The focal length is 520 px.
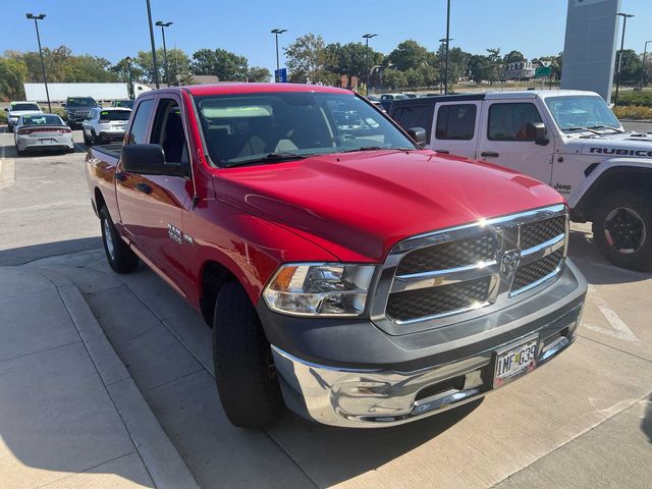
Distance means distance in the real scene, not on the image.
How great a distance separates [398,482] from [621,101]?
48241mm

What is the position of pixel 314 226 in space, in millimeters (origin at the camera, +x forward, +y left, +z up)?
(2432, 55, 84)

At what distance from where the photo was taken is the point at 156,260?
4.19 meters

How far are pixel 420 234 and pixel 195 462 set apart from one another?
68.4 inches

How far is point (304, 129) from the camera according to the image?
12.3 ft

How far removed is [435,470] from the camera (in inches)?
105

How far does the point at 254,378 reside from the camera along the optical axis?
2656 mm

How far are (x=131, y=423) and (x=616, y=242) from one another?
17.6 feet

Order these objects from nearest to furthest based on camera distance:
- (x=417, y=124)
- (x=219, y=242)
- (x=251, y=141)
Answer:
1. (x=219, y=242)
2. (x=251, y=141)
3. (x=417, y=124)

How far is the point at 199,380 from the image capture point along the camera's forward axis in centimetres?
361

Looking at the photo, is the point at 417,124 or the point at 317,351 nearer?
the point at 317,351

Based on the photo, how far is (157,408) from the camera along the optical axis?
3328 mm

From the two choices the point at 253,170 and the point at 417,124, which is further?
the point at 417,124

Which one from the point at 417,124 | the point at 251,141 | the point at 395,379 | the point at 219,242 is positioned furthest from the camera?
the point at 417,124

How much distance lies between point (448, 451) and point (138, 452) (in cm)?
168

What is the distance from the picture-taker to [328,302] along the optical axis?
2318 mm

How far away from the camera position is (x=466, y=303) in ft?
8.16

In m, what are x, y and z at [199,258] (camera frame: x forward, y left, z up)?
(3.20, 0.78, -0.08)

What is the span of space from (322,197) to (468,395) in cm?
118

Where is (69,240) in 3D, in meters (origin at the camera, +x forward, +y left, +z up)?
(7.64, 3.77, 0.05)

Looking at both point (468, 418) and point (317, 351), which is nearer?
point (317, 351)

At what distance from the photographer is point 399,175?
2.88m

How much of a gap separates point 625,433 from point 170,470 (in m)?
2.50
